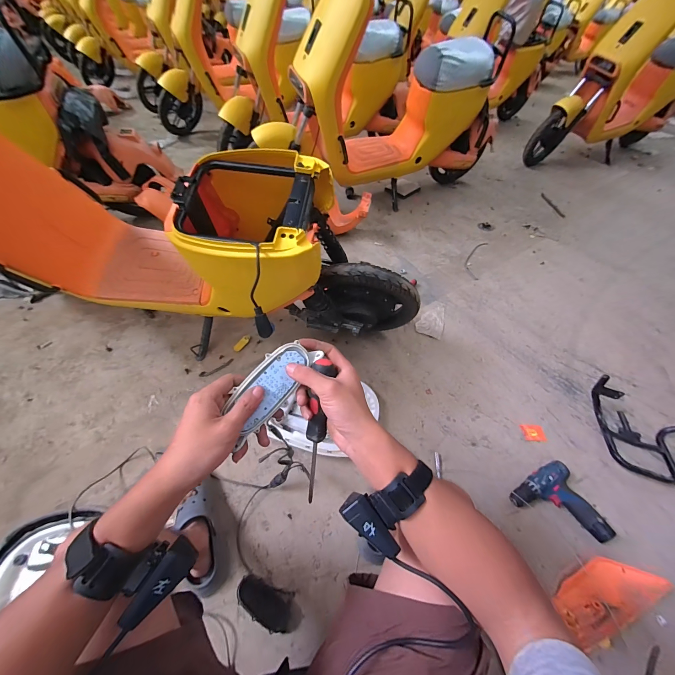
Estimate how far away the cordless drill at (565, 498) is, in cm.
75.9
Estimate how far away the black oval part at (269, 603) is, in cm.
62.7
